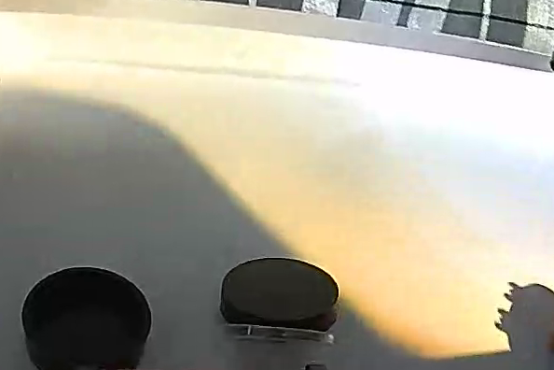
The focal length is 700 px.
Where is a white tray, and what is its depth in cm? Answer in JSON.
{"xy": [304, 147], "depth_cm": 25.8}
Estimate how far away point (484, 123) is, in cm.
29.0
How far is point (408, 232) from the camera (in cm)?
23.4
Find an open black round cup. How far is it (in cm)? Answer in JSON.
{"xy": [84, 321], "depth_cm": 18.0}
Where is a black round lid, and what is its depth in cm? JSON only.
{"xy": [279, 293], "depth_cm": 19.8}
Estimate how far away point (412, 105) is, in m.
0.289
